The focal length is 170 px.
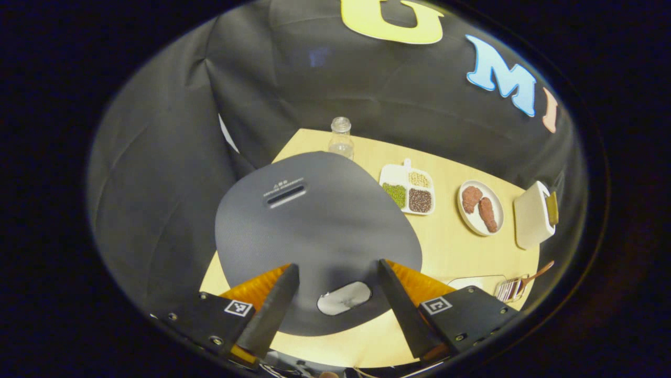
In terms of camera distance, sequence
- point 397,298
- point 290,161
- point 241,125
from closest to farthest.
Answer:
point 397,298 < point 290,161 < point 241,125

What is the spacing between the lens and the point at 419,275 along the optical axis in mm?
115

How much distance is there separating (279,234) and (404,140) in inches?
23.24

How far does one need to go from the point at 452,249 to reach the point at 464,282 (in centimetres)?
12.5

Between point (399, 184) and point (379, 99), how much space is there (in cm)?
32.9

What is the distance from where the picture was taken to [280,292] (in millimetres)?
101

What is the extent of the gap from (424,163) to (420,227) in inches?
11.63

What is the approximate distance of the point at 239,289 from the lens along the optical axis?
0.293 feet

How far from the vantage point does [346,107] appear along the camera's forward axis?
523 mm

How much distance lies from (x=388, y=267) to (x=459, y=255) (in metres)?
0.364

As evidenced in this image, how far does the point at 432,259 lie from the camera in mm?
345

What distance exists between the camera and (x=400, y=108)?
47.5 cm

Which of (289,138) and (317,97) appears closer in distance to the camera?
(317,97)

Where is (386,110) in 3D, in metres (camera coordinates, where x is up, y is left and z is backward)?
(0.330, -0.167, -0.496)

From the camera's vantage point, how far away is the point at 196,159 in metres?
0.524

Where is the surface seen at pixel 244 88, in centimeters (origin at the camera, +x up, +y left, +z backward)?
(48.9, 37.9, -46.9)

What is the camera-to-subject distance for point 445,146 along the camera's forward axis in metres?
0.540

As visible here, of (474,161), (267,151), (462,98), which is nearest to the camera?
(462,98)

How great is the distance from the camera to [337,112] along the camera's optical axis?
0.550 meters

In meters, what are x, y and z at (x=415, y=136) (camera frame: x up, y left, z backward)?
(0.249, -0.296, -0.551)

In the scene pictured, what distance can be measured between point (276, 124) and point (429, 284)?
783 millimetres

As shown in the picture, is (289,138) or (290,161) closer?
(290,161)

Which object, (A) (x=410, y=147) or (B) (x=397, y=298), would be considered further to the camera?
(A) (x=410, y=147)
